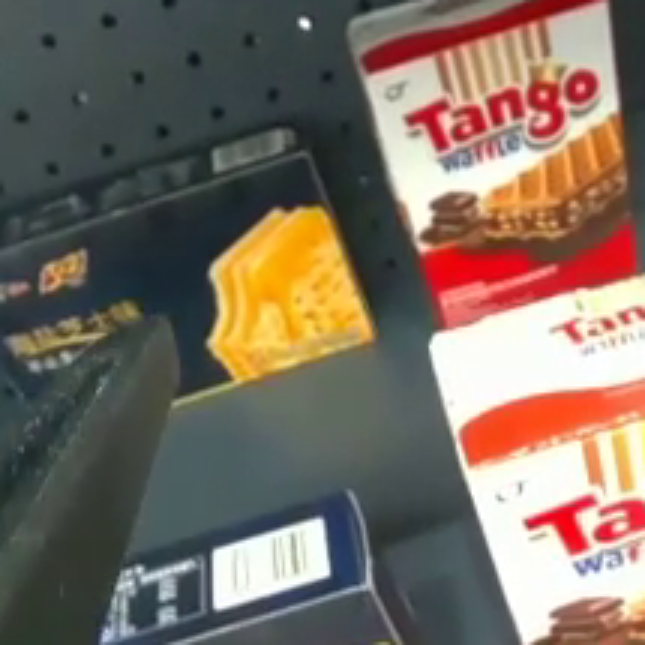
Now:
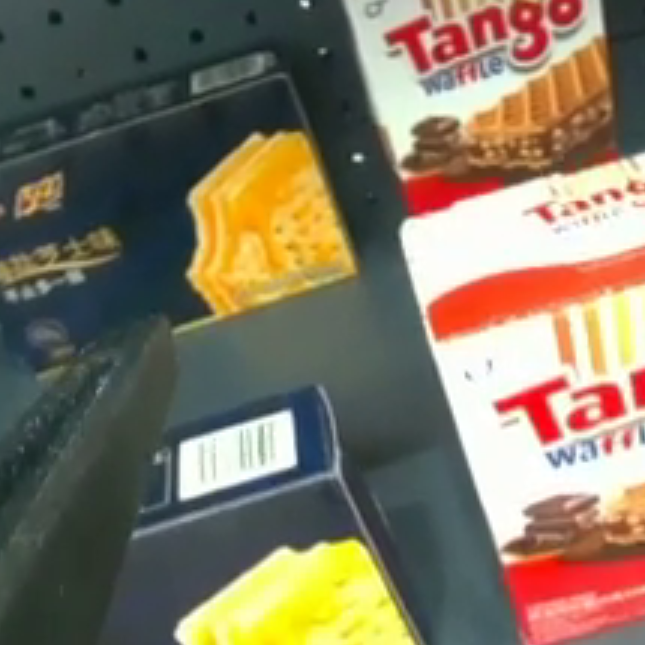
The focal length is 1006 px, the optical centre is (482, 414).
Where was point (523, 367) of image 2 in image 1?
[552, 487]
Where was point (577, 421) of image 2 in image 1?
[604, 534]
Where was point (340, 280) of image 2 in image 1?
[357, 346]
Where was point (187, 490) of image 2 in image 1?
[221, 600]
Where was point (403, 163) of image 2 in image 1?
[421, 236]
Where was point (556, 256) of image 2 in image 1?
[584, 380]
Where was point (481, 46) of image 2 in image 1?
[499, 125]
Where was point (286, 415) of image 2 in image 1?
[318, 523]
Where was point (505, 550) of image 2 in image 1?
out of view
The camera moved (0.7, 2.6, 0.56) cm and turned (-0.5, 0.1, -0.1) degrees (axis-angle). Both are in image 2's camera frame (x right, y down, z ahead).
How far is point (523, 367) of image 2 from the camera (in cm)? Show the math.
Match in image 1: (552, 487)
Lens distortion: small
Corrected for the turn = (552, 487) rotated by (0.5, -0.1, 0.1) degrees = (550, 478)
Parallax in y = 478 − 367 = 111 px
Pixels from centre = 478 − 414 = 64 px
Depth = (focal length × move down − pixels from centre × move ahead) ÷ parallax = (1006 × 2.6 − 64 × 0.56) ÷ 111 = (2615.6 − 35.84) ÷ 111 = 2579.76 ÷ 111 = 23.2 cm
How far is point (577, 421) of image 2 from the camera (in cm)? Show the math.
Match in image 1: (604, 534)
Lens distortion: small
Corrected for the turn = (604, 534) rotated by (0.5, -0.1, 0.1) degrees = (602, 525)
Parallax in y = 525 − 421 = 104 px
Pixels from centre = 525 − 414 = 111 px
Depth = (focal length × move down − pixels from centre × move ahead) ÷ parallax = (1006 × 2.6 − 111 × 0.56) ÷ 104 = (2615.6 − 62.16) ÷ 104 = 2553.44 ÷ 104 = 24.6 cm
